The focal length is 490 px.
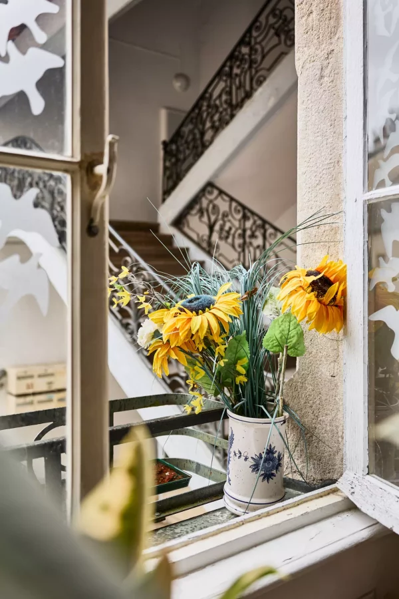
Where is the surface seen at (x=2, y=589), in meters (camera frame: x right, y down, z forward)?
(-0.09, 0.12, 0.21)

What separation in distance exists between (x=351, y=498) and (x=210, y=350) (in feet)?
1.40

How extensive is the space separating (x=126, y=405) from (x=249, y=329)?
355mm

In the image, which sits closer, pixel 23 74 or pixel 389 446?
pixel 23 74

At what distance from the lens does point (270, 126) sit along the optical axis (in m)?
5.65

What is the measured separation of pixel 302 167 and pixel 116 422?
4637mm

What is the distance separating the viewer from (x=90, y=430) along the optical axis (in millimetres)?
748

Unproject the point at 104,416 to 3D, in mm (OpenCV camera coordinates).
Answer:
(-146, 180, 760)

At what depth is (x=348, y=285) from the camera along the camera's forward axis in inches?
41.6

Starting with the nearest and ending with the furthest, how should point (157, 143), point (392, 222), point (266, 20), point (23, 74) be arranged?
point (23, 74), point (392, 222), point (266, 20), point (157, 143)

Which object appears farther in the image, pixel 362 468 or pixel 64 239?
pixel 362 468

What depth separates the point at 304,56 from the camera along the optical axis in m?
1.22

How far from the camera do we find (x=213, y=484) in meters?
1.15

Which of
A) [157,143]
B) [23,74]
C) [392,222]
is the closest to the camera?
[23,74]

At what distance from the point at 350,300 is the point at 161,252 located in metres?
4.55

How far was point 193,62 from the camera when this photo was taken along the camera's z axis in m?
6.87

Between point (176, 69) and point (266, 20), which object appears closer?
point (266, 20)

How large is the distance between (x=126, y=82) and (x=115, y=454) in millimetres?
4982

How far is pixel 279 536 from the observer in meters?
0.97

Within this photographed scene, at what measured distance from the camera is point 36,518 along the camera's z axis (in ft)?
0.76

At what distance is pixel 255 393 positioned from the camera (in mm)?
1094

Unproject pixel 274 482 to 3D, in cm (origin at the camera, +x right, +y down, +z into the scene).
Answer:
(16, 39, 106)

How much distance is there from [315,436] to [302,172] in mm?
644
